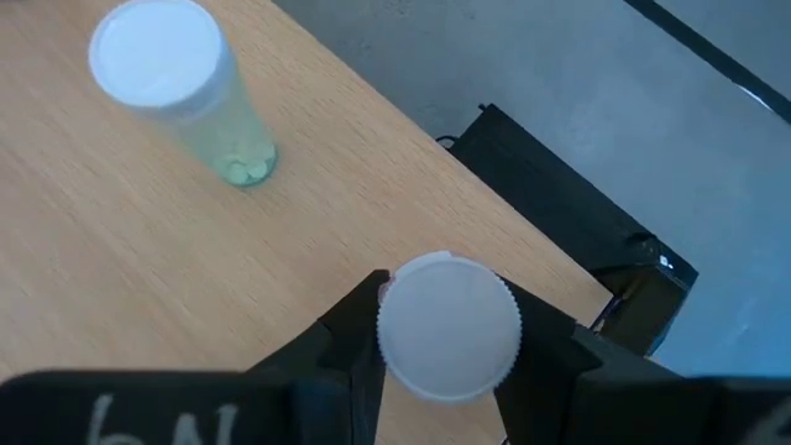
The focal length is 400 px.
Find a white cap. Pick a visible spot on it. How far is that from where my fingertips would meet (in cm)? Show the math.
Where the fingertips would meet: at (435, 286), depth ≈ 10.9 cm
White cap: at (448, 328), depth ≈ 7.4 cm
Forward = object depth - fingertip depth = 7.4 - 10.9 = -3.5 cm
Right of the fingertips ≈ -0.1 cm
Down from the fingertips ≈ 0.2 cm
Distance = sqrt(forward^2 + right^2 + down^2) = sqrt((-3.5)^2 + (-0.1)^2 + 0.2^2) = 3.5 cm
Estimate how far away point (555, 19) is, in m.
0.760
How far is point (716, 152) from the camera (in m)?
0.734
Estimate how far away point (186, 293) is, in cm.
13.0
